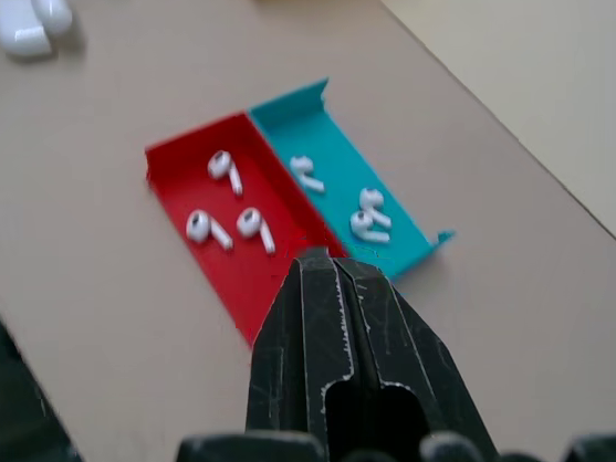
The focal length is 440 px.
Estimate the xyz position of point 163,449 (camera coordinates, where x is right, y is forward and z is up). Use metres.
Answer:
(-0.073, 0.215, -0.111)

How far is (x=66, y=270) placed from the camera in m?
0.248

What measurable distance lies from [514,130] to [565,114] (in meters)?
0.067

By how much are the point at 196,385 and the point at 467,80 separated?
0.354 metres

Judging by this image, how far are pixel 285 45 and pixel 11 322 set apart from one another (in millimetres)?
292

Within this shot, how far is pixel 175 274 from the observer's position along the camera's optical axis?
26.1cm

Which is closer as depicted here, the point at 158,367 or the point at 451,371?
the point at 451,371

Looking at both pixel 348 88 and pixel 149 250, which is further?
pixel 348 88

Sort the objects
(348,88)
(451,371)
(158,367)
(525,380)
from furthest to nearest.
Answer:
(348,88) > (525,380) > (158,367) > (451,371)

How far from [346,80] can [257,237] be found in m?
0.177

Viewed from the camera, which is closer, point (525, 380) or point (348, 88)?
point (525, 380)

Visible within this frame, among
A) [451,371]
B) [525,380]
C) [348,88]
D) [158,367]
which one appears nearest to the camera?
[451,371]

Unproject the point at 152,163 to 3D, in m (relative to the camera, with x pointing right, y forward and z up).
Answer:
(-0.096, 0.267, 0.042)

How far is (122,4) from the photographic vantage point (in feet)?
1.158

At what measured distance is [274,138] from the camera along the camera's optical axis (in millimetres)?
316

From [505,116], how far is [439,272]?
184 mm

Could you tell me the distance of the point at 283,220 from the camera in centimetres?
29.0

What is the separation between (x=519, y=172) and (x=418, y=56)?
143 millimetres

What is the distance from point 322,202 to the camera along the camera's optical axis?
0.302 metres

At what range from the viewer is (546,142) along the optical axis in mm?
390

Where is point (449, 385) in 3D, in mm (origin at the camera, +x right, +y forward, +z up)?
(20, 62, -22)

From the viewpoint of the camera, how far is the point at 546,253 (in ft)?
1.085

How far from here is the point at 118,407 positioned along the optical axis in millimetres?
220
